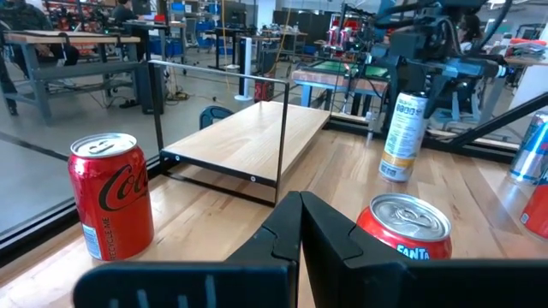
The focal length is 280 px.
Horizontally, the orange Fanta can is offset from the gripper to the right.
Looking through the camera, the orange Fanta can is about 18 cm away.
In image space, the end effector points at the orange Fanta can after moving down.
